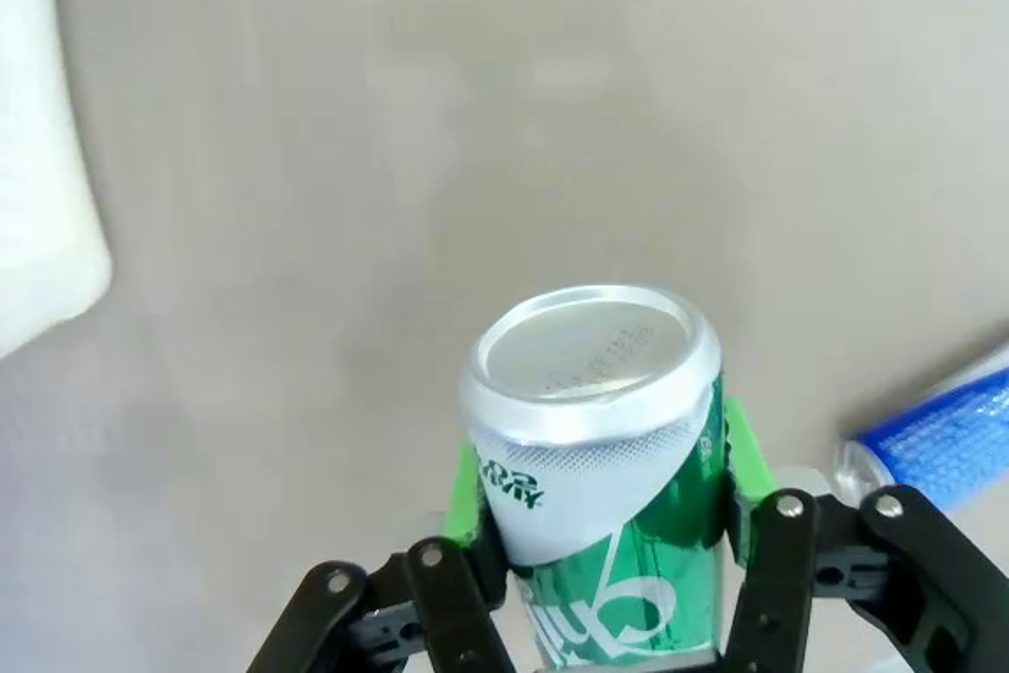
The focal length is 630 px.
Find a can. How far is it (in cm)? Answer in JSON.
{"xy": [592, 388], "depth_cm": 10.6}
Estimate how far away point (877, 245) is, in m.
0.243
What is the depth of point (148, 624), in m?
0.235
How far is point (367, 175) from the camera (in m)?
0.200
